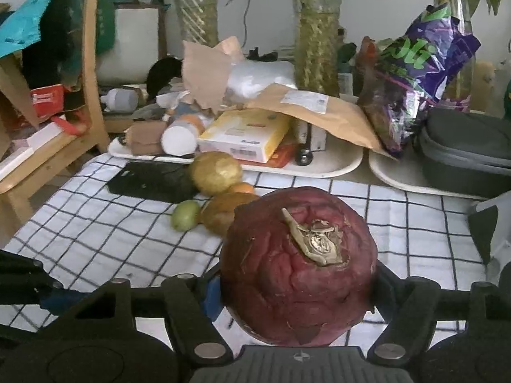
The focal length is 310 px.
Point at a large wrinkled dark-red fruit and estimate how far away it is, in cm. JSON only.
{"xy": [299, 265], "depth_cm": 9.8}
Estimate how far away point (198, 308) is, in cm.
7.1
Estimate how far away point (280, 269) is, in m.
0.098
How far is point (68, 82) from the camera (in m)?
0.668
